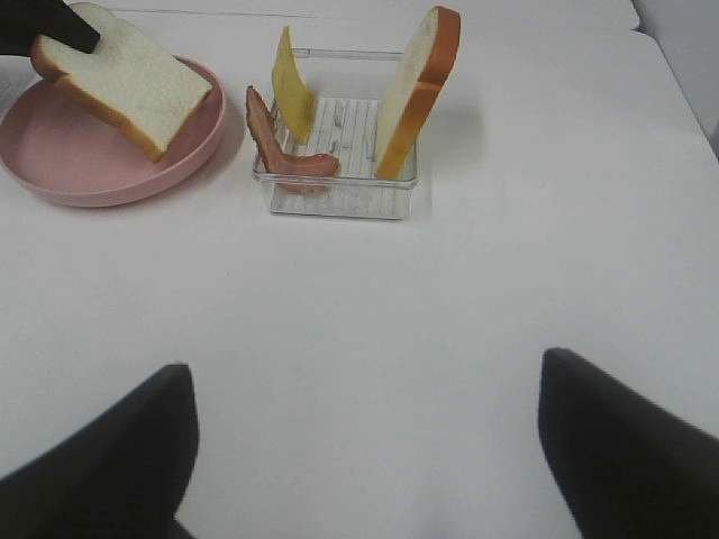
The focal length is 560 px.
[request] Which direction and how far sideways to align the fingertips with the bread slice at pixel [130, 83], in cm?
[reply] Left: 18.5 cm.
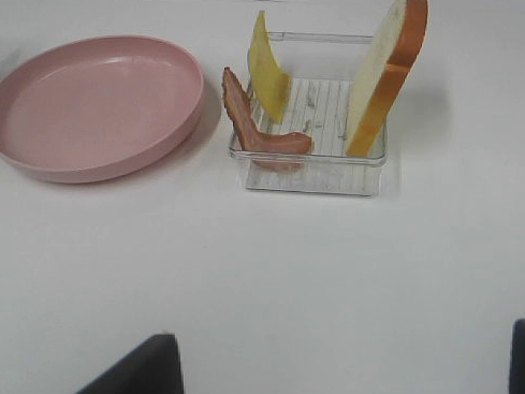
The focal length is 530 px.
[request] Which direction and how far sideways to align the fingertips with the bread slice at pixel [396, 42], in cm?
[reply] Right: 5.3 cm.
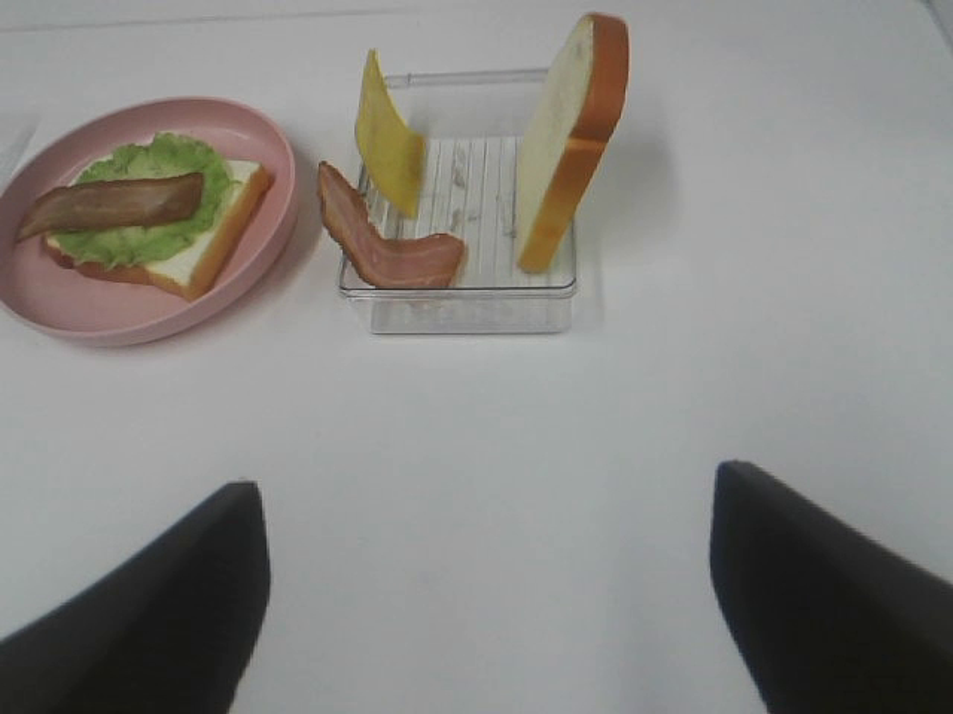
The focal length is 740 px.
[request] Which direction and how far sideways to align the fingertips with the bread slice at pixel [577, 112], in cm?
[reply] Right: 5.6 cm.
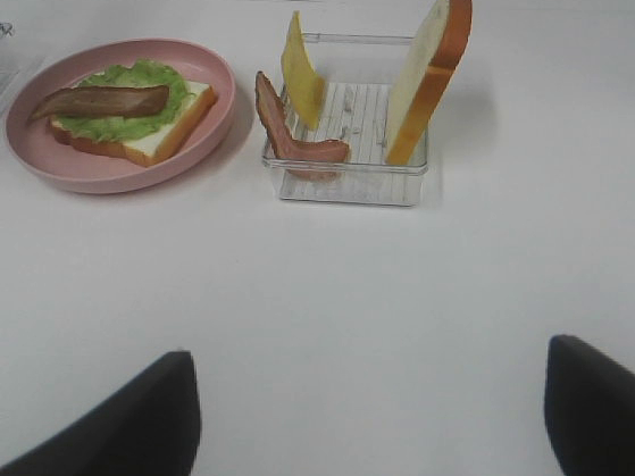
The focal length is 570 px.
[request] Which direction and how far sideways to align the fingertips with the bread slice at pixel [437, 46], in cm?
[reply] Right: 6.3 cm.
